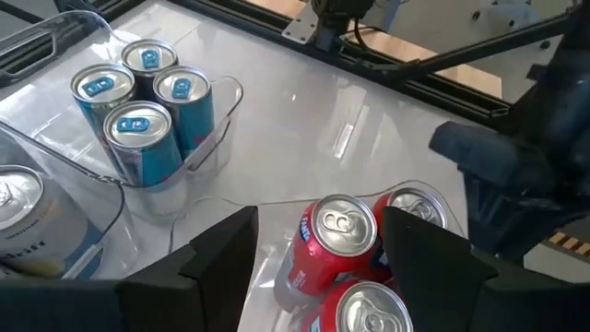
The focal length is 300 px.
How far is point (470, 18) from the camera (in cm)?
239.4
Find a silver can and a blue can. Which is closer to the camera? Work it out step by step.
Silver can: at (148, 55), depth ≈ 26.1 cm
Blue can: at (138, 123), depth ≈ 22.8 cm
Depths: 22.8 < 26.1
Closer: blue can
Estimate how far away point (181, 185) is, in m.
0.294
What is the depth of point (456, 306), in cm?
6.5
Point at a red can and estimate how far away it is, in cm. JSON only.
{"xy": [361, 307], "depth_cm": 21.3}
